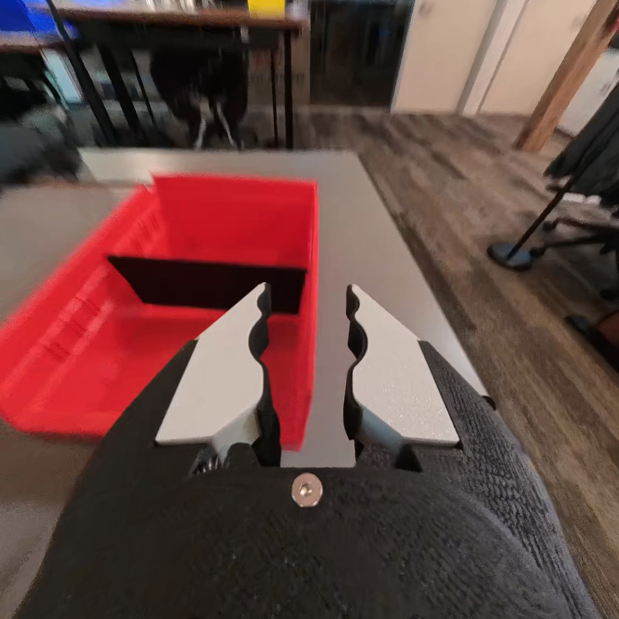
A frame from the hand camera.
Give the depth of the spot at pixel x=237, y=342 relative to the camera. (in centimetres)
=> The depth is 9.3 cm.
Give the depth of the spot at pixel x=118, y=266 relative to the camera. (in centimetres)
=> The depth is 26.4 cm.
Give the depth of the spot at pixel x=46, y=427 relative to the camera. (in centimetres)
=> The depth is 18.1 cm.
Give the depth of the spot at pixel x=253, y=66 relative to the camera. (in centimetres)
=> The depth is 305.2 cm.
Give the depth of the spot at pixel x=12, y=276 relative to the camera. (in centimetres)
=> The depth is 34.6 cm.
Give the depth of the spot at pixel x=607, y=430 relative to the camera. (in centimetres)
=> The depth is 93.2 cm.
